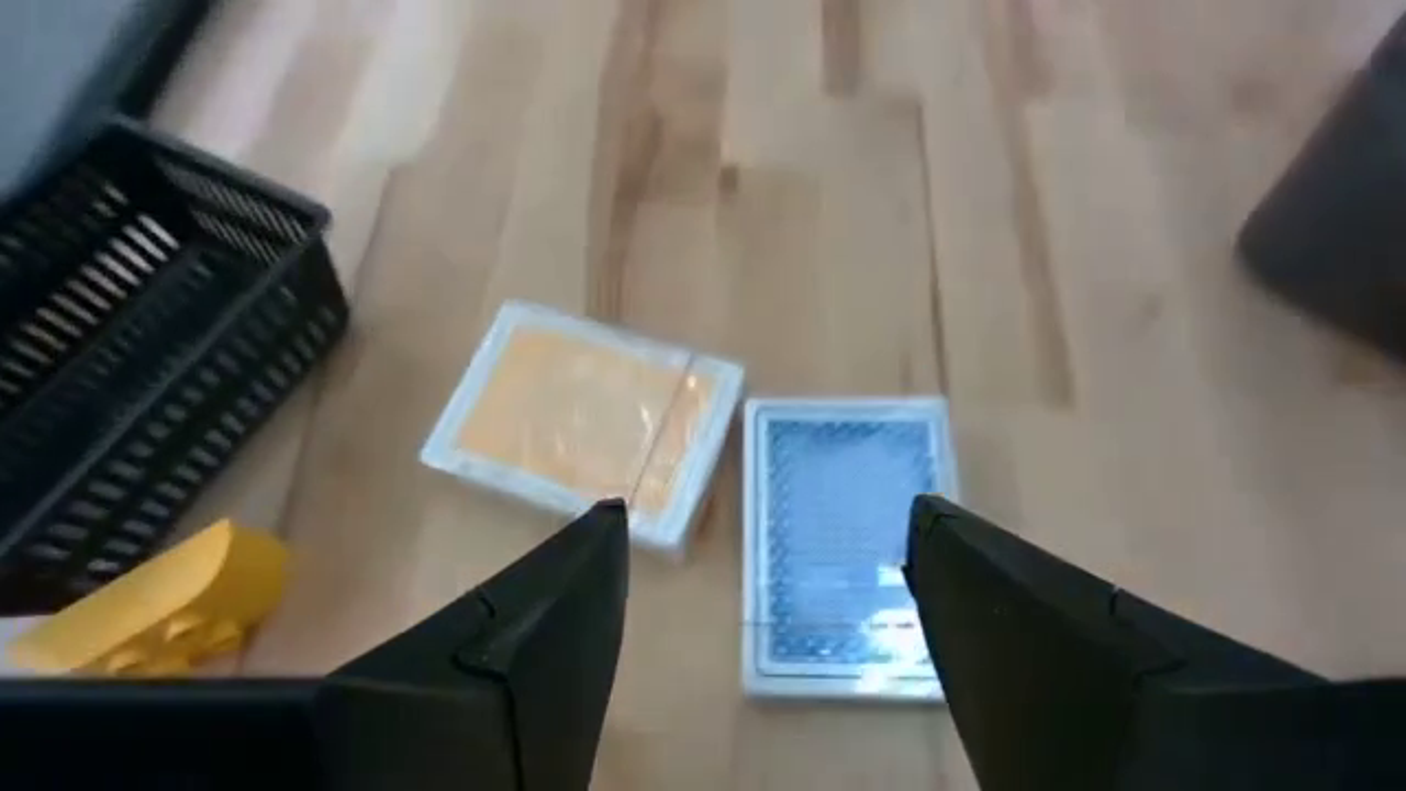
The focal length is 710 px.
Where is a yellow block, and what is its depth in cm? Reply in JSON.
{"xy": [168, 616], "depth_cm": 19.5}
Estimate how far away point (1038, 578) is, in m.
0.077
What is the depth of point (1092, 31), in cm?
33.2
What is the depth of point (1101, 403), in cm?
24.6
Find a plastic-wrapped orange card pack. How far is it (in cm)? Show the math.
Location: (587, 414)
Endpoints: (467, 373), (715, 463)
Span in the image = sqrt((715 - 467)^2 + (463 - 373)^2) = 264 px
Physical span ≈ 9.0 cm
Depth = focal length * physical span / span in the image = 710 * 9.0 / 264 = 24.2 cm
